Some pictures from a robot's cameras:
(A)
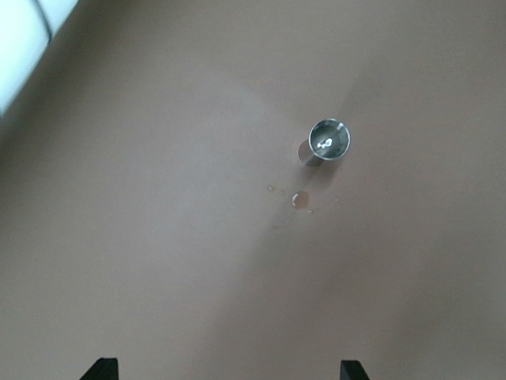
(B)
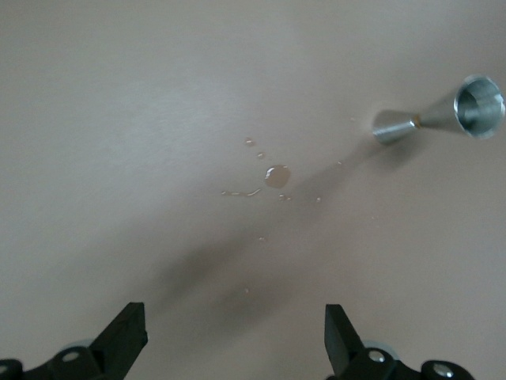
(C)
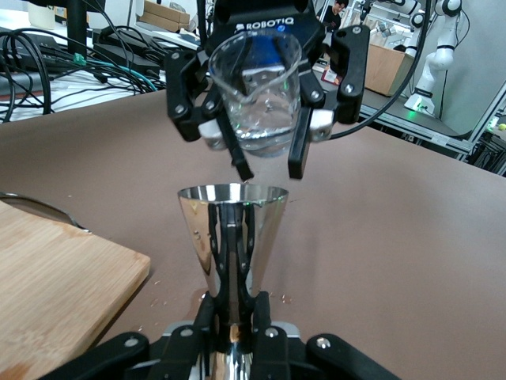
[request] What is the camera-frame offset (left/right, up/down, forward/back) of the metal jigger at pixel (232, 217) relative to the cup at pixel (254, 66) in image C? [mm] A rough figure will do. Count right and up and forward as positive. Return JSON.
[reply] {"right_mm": -7, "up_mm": -86, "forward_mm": -86}
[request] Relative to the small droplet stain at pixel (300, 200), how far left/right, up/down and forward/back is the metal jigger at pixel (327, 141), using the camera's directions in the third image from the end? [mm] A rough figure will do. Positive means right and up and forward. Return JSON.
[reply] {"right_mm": 32, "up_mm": 78, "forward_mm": -39}
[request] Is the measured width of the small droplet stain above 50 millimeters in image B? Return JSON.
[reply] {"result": false}
